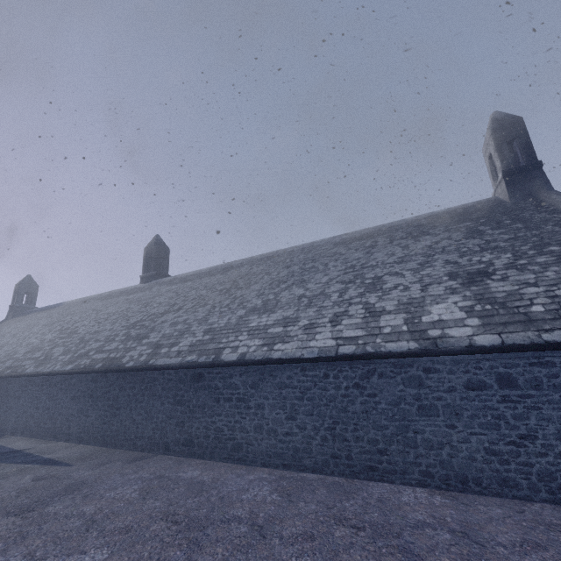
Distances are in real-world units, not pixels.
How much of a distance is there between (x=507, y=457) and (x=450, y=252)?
20.2 feet

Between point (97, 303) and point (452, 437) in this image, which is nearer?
point (452, 437)

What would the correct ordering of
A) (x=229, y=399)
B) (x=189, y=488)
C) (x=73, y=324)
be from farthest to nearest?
(x=73, y=324) > (x=229, y=399) > (x=189, y=488)

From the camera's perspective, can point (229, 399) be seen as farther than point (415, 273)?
No

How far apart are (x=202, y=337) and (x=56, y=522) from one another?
5956mm

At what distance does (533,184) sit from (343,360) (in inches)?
423

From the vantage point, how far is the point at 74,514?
5770mm

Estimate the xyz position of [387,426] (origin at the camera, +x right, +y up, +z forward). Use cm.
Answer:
(251, -344, 661)

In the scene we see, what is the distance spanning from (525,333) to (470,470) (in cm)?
305

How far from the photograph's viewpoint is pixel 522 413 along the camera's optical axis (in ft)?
18.4

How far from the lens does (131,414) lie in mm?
10398

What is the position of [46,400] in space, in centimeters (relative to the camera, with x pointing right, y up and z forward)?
(-1091, -557, 1305)

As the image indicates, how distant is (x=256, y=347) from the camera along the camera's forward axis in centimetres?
889

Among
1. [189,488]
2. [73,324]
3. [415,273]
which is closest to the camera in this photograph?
[189,488]

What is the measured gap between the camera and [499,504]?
5250mm

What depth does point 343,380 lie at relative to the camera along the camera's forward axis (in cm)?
728

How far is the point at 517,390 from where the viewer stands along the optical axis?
571 cm

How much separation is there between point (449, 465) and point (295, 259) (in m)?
10.3

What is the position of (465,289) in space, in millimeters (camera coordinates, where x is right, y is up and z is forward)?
(5099, -253, 7715)

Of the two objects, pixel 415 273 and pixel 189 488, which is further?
pixel 415 273

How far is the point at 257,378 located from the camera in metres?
8.41

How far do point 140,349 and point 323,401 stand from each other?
27.1 feet

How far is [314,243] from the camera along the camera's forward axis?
51.4ft
